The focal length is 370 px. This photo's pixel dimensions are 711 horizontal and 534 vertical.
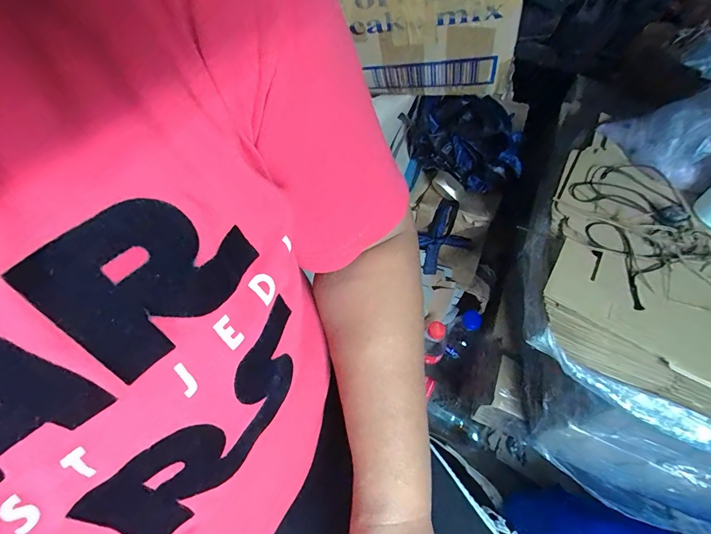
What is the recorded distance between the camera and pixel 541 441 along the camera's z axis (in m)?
0.486

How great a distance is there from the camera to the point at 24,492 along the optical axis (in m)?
0.121

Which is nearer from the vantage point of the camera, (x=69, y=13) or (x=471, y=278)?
(x=69, y=13)

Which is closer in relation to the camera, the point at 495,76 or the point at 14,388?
the point at 14,388

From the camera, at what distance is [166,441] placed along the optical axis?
0.138 meters

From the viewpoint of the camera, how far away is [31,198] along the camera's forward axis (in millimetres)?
108

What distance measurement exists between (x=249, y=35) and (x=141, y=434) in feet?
0.499

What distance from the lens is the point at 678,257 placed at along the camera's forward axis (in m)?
0.387

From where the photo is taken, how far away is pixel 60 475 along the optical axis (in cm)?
12.4

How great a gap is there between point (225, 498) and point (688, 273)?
468 mm

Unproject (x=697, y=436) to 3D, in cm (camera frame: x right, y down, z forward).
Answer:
(31.3, 15.5, 33.4)

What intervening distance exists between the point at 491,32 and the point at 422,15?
7.4 centimetres

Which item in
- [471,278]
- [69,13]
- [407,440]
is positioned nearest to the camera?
[69,13]

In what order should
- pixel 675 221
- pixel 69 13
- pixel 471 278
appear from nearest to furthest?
pixel 69 13
pixel 675 221
pixel 471 278

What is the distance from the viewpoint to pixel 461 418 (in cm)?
69.6

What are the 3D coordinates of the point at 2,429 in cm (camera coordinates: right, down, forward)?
(-11.2, 5.2, 11.6)

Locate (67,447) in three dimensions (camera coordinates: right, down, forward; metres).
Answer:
(-0.097, 0.061, 0.123)

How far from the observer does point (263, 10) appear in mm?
136

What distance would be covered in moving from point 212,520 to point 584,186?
0.479 m

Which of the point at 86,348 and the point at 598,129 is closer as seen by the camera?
the point at 86,348

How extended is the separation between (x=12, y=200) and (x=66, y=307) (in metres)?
0.035

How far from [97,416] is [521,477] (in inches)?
30.35

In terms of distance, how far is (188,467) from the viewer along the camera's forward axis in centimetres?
15.0
